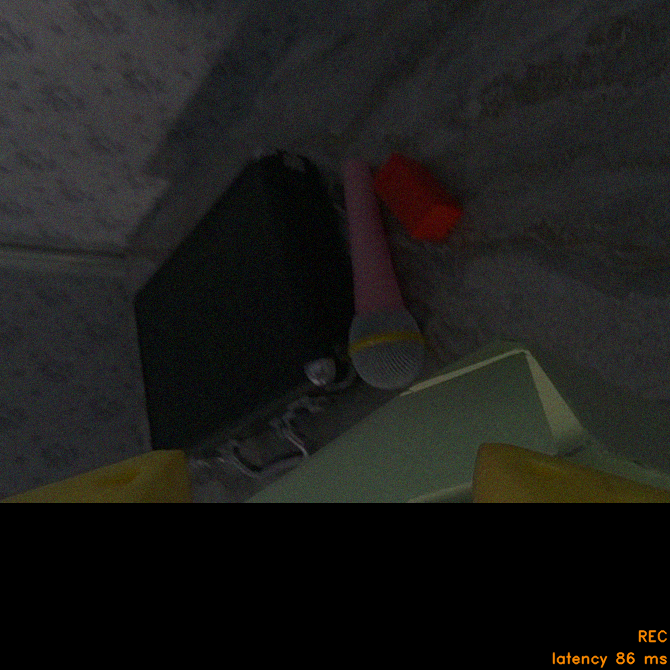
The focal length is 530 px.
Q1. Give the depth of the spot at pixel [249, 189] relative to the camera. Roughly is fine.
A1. Estimated at 18 in.

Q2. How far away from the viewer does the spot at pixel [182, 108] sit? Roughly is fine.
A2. Looks like 24 in.

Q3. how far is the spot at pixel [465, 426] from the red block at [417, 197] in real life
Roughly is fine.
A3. About 9 in apart.

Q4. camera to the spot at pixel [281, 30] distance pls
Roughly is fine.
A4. 22 in or so.

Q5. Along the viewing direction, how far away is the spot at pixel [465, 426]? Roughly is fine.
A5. Roughly 6 in.

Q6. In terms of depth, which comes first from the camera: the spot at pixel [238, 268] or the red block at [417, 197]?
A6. The red block at [417, 197], I think.

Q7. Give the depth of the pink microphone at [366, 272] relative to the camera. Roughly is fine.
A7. Close to 15 in.

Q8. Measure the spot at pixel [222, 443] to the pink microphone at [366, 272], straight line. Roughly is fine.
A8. About 9 in apart.

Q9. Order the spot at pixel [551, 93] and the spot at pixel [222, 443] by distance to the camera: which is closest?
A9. The spot at pixel [551, 93] is closer.

